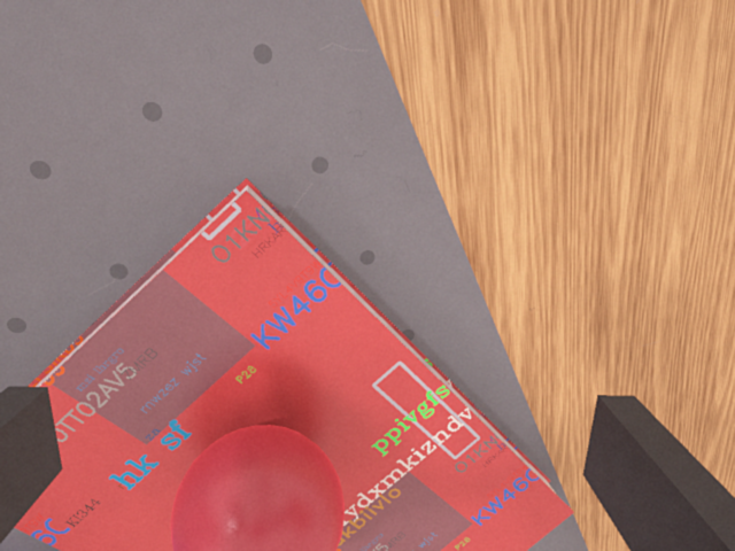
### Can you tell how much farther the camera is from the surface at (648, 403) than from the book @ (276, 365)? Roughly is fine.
approximately 3 inches

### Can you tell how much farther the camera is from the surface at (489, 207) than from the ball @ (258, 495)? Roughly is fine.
approximately 2 inches

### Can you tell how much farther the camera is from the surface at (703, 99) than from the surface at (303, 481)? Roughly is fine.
approximately 2 inches

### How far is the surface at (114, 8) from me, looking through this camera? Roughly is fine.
approximately 6 inches

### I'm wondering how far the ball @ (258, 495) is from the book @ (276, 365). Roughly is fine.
approximately 2 inches

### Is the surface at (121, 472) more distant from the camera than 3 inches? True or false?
true

